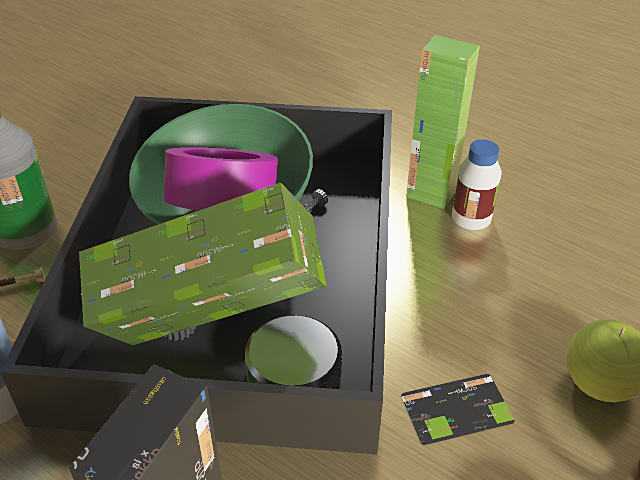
**How far is the box @ (201,267) located from the bottle @ (477,186)?
A. 322 millimetres
B. 201 millimetres
C. 514 millimetres
D. 126 millimetres**
A.

**Find the distance between the bolt @ (317,199) and the camera.
A. 1368 millimetres
B. 843 millimetres**
B.

**What's the distance to the bottle @ (477,186) from the camera position?
A. 543 millimetres
B. 790 millimetres
C. 373 millimetres**
B.

**Please identify which of point (156,133) and point (264,342) is nearest the camera.
A. point (156,133)
B. point (264,342)**
B.

**Could you check if the box @ (201,267) is closer to the camera than 1000 millimetres?
A. No
B. Yes**
B.

**How far into the scene is point (347,126), counting from the camera?
A. 1684 millimetres
B. 458 millimetres
C. 878 millimetres
D. 239 millimetres**
C.

